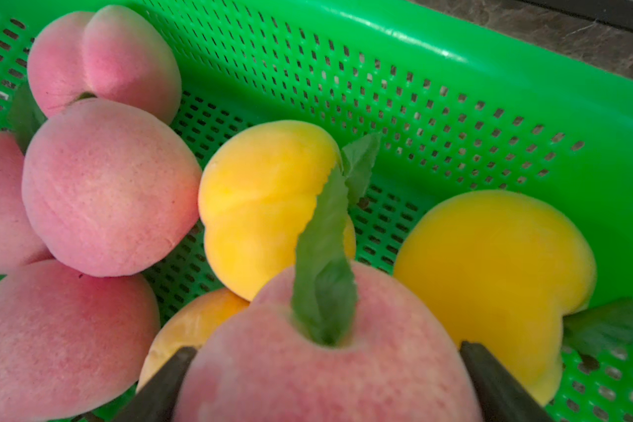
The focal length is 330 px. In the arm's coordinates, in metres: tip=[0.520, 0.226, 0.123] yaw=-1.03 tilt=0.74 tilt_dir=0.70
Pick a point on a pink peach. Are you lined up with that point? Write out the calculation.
Pink peach: pixel (320, 407)
Going straight down, the gripper lands at: (332, 362)
Error right in the image ≈ 0.003 m
Error up in the image ≈ 0.002 m
Image right, in the arm's axes = (cos(yaw), sin(yaw)) = (cos(-1.03), sin(-1.03)) = (0.515, -0.857)
Image up, in the arm's axes = (-sin(yaw), cos(yaw)) = (0.857, 0.515)
Move = error right × image right + error up × image up = 0.003 × (0.515, -0.857) + 0.002 × (0.857, 0.515) = (0.003, -0.002) m
Goal = tip + move = (0.520, 0.226) + (0.003, -0.002) = (0.523, 0.224) m
Length of the move = √(0.003² + (-0.002)²) = 0.004 m
Lined up (within 0.02 m)? 0.004 < 0.02, so yes
